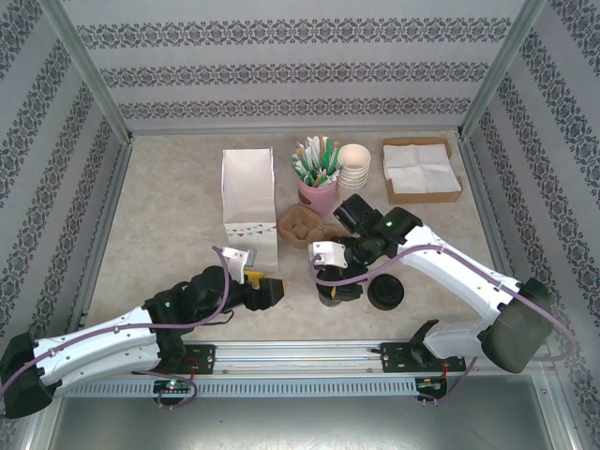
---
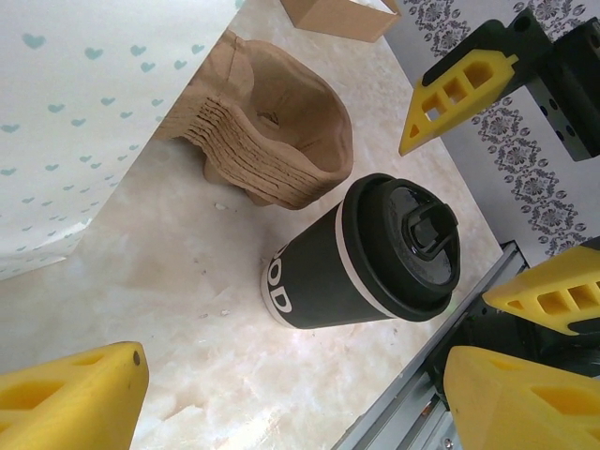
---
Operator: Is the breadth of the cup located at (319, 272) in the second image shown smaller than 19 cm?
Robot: Yep.
